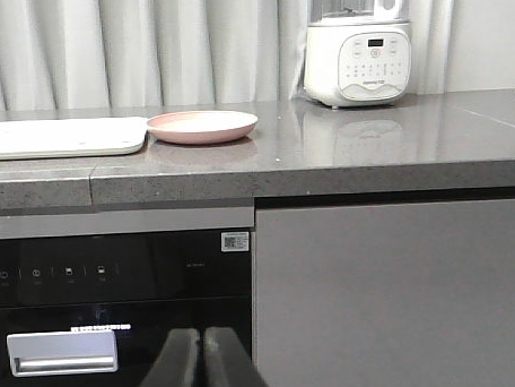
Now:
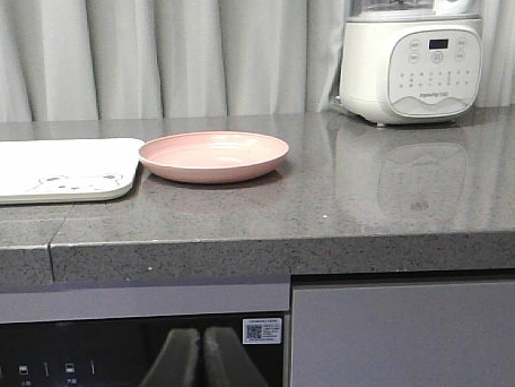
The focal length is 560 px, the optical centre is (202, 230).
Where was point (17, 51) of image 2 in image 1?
[44, 52]
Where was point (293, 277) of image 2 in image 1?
[255, 201]
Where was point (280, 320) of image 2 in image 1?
[248, 233]
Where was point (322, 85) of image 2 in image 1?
[291, 78]
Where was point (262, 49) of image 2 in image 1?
[242, 49]
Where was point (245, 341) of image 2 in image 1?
[224, 248]
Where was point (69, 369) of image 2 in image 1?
[100, 270]
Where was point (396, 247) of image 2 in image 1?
[324, 177]
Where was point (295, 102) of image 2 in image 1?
[270, 92]
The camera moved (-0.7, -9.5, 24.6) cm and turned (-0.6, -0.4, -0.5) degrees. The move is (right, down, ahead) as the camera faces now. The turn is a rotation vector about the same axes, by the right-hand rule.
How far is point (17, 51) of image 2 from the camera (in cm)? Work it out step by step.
Same point in image 1: (44, 52)
Lens distortion: small
With the camera's turn undone = (44, 52) rotated by (0.6, 0.4, 0.5) degrees = (49, 45)
Disparity in x = 49 - 17 = 32 px
Pixels from centre = 49 - 202 = -153 px
Depth = (focal length · move right - pixels from centre · move ahead) / disparity = (560 · (-0.7) - (-153) · 24.6) / 32 = (-392 - (-3763.8)) / 32 = 3371.8 / 32 = 105.4 cm
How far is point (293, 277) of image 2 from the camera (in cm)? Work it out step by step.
Same point in image 1: (255, 201)
Lens distortion: small
With the camera's turn undone = (255, 201) rotated by (0.6, 0.4, 0.5) degrees = (259, 196)
Disparity in y = 196 - 277 = -81 px
Pixels from centre = 196 - 230 = -34 px
Depth = (focal length · move down - pixels from centre · move ahead) / disparity = (560 · (-9.5) - (-34) · 24.6) / (-81) = (-5320 - (-836.4)) / (-81) = -4483.6 / (-81) = 55.4 cm
